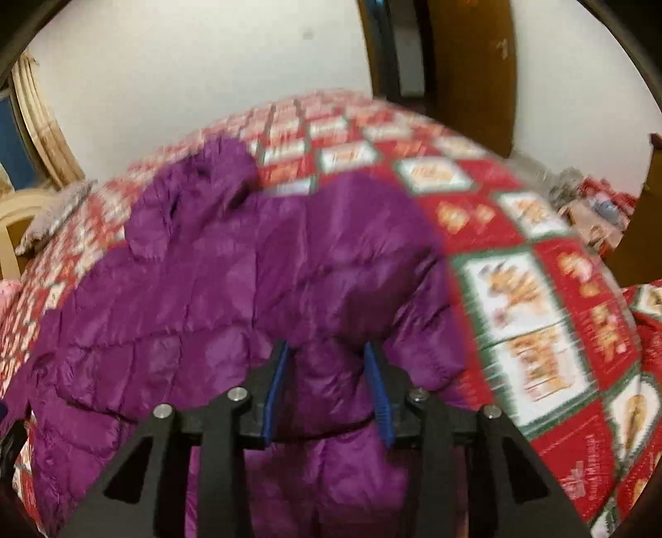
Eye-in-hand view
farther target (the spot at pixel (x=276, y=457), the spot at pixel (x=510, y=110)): The spot at pixel (x=510, y=110)
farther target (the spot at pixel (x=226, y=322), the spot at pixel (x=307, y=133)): The spot at pixel (x=307, y=133)
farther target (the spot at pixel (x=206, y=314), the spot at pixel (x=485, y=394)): The spot at pixel (x=206, y=314)
